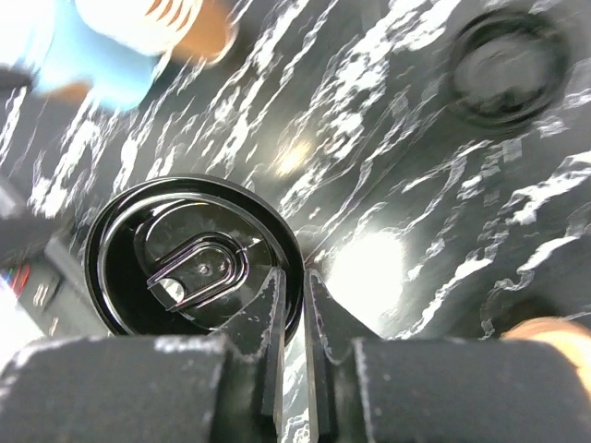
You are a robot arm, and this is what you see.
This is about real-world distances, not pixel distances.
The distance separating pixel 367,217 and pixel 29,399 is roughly 0.372 m.
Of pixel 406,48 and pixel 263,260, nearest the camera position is pixel 263,260.
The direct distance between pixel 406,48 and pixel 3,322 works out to 0.725 m.
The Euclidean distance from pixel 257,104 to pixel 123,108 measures 0.188 m.
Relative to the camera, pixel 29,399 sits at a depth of 0.031 m.
